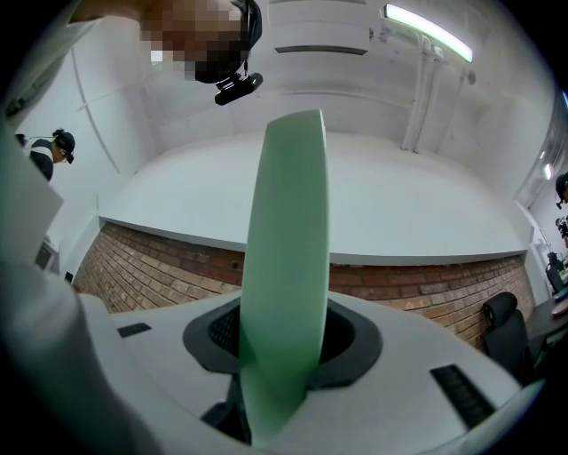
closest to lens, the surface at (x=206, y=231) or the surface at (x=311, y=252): The surface at (x=311, y=252)
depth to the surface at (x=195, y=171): 918 mm
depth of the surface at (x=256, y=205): 90 mm
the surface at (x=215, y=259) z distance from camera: 614 mm
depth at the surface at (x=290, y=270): 74 mm
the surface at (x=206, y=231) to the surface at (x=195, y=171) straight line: 692 mm
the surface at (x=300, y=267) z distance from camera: 73 mm
